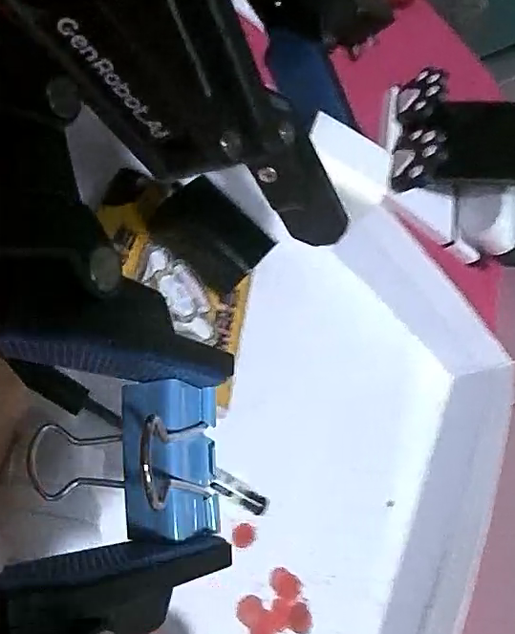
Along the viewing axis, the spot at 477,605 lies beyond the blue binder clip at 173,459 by 16.2 centimeters.
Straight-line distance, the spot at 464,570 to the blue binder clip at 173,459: 18.8 centimeters.
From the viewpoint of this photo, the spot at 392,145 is 34.9 centimeters away.
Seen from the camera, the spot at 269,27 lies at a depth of 15.9 centimeters.
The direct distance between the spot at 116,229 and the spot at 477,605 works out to 25.7 centimeters.
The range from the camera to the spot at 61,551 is 17.7 centimeters.
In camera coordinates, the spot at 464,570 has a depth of 23.5 centimeters.
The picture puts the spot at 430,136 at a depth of 31.7 centimeters.
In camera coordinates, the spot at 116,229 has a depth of 21.5 centimeters.
